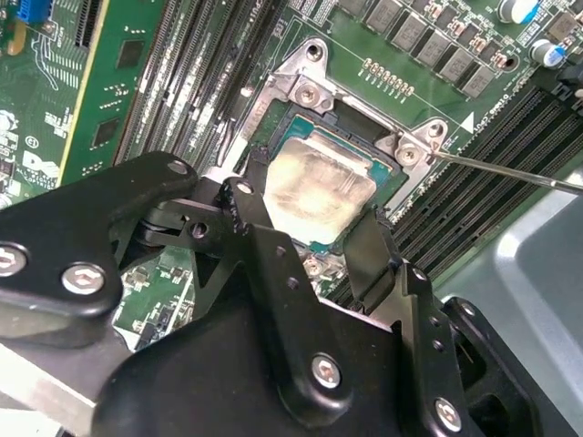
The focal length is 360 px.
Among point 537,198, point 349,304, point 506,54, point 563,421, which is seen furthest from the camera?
point 349,304

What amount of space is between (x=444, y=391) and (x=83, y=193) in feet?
0.280

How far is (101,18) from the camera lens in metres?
0.091

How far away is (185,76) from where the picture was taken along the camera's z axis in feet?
0.424

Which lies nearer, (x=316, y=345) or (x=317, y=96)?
(x=316, y=345)

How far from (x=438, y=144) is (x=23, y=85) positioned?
0.161 metres

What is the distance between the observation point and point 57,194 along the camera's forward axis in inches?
2.86

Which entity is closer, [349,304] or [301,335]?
[301,335]

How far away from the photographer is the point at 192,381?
0.184ft

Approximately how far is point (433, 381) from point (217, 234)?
2.61 inches

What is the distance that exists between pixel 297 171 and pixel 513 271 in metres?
0.107

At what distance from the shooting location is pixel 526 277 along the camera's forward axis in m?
0.154

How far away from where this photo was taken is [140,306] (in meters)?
0.205

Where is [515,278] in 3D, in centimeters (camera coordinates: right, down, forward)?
(9.9, 2.7, 15.8)

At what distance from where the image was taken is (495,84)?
131 millimetres

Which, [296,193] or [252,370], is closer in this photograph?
[252,370]

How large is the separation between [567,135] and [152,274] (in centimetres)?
19.7

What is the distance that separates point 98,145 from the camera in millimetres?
126

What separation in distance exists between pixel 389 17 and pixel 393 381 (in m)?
0.108

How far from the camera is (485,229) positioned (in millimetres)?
167

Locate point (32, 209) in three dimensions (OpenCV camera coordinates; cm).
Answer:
(-4.8, -0.1, 6.6)

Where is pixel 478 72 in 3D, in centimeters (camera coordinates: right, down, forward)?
(6.5, -5.0, 12.4)

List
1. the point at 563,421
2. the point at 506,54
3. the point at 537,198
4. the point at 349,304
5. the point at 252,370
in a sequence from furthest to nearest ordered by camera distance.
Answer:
1. the point at 349,304
2. the point at 537,198
3. the point at 506,54
4. the point at 563,421
5. the point at 252,370
